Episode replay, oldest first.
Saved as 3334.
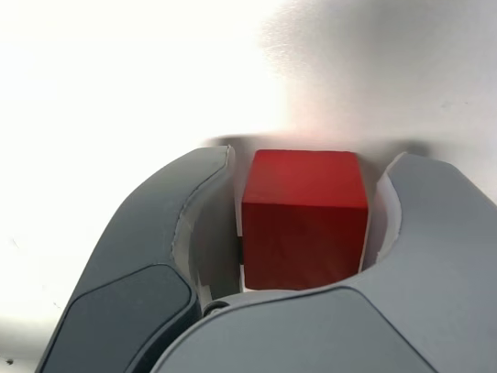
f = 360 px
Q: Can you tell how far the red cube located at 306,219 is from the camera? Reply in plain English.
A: 0.11 m or so.
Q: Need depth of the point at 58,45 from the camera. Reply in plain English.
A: Depth: 0.14 m.
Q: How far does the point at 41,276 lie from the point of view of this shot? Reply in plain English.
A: 0.21 m, roughly.
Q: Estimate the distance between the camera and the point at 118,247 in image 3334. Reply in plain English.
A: Estimated at 0.08 m.
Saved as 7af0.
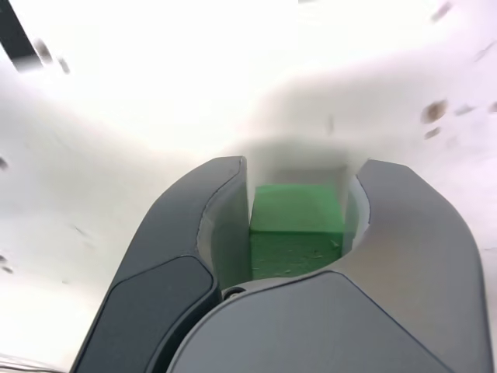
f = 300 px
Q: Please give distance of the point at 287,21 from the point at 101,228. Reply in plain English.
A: 0.22 m
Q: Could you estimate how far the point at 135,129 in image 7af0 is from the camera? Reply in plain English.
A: It's roughly 0.22 m from the lens.
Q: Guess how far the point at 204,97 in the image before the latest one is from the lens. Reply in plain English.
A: 0.14 m from the camera.
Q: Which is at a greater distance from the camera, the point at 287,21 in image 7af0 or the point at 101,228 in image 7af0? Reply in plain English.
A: The point at 101,228 in image 7af0, it's more distant.
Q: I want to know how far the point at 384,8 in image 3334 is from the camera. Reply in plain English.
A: The depth is 0.12 m.
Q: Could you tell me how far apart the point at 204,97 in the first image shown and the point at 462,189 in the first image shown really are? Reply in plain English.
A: ~0.09 m
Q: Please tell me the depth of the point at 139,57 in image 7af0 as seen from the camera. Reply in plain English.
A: Maybe 0.19 m.
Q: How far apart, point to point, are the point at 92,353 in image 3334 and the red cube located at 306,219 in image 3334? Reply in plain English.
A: Looks like 0.07 m.
